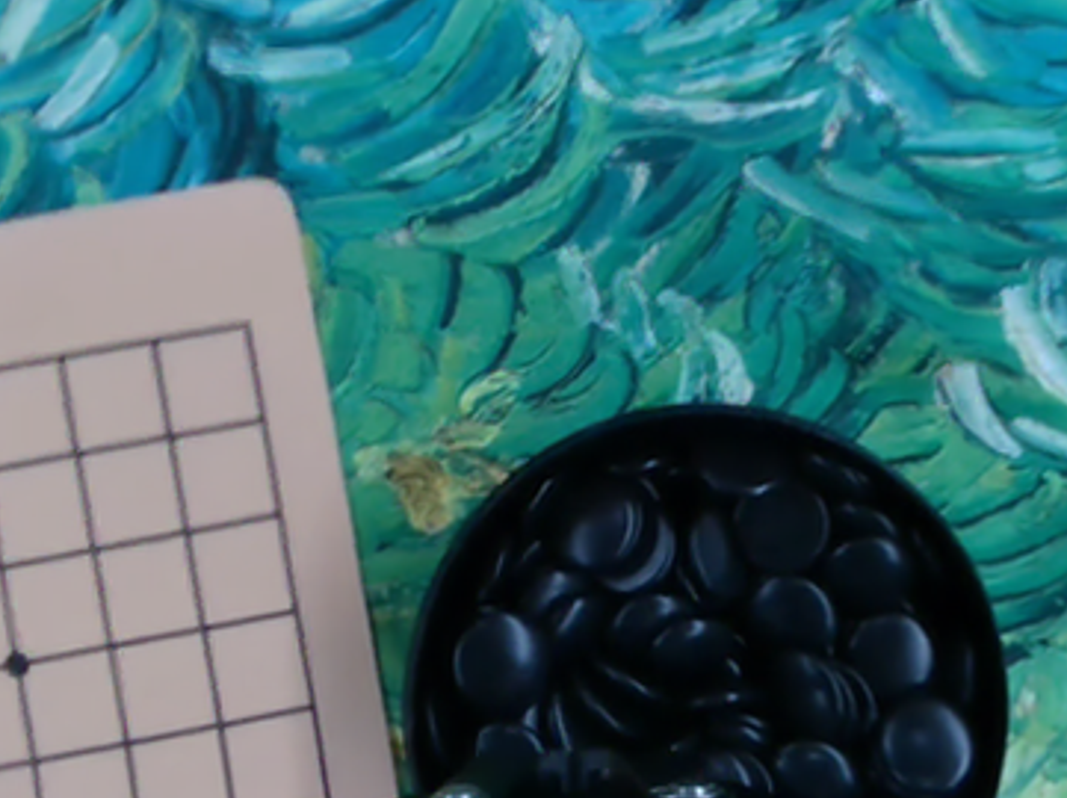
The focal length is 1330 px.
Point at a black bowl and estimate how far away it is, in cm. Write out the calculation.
Position in the image: (707, 610)
Edge pixels: (432, 587), (995, 627)
Apparent span = sqrt((995 - 432)^2 + (627 - 587)^2) = 564 px
Actual span ≈ 12.4 cm
Distance = focal length * actual span / apparent span = 1330 * 12.4 / 564 = 29.2 cm
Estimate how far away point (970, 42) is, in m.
0.335
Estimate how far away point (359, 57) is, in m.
0.333
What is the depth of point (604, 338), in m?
0.334
